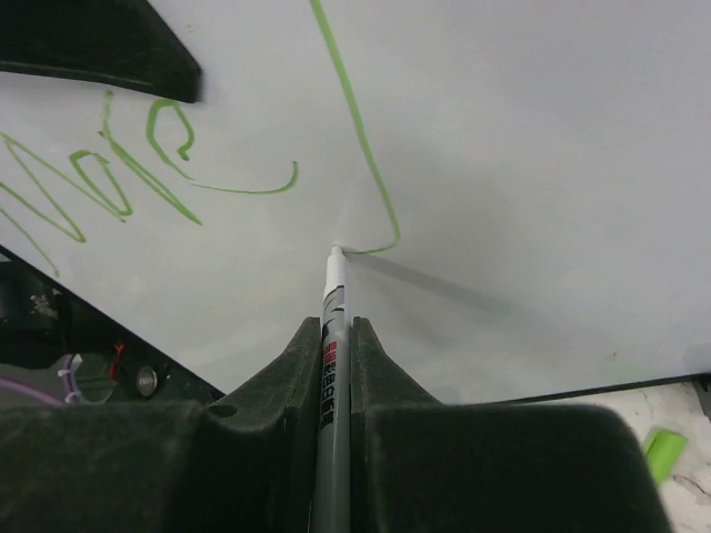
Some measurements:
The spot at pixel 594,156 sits 144 mm from the camera.
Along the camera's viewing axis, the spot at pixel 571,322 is 209 mm out.
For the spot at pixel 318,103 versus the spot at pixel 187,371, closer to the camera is the spot at pixel 318,103.
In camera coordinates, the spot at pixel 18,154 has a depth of 171 mm.
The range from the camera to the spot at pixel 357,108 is 141 mm.
